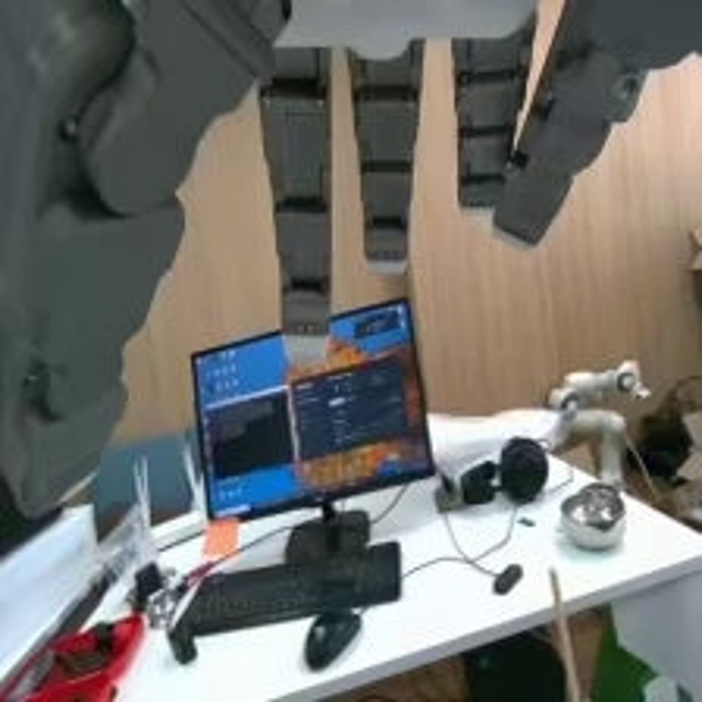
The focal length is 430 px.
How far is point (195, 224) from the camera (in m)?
2.515
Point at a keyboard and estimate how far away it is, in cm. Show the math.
Position in the image: (371, 575)
Edge pixels: (191, 609), (400, 570)
Size in pixels = sqrt((400 - 191)^2 + (609 - 570)^2) = 213 px
Real size: about 42.3 cm
Depth = focal length * real size / size in pixels = 430 * 42.3 / 213 = 85.4 cm
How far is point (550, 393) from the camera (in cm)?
261.3
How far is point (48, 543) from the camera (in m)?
1.018
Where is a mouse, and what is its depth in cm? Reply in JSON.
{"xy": [330, 634], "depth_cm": 66.8}
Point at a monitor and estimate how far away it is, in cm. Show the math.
Position in the image: (277, 434)
Edge pixels: (200, 434), (421, 390)
Size in pixels = sqrt((421 - 200)^2 + (434 - 390)^2) = 225 px
Real size: about 53.0 cm
Depth = focal length * real size / size in pixels = 430 * 53.0 / 225 = 101.3 cm
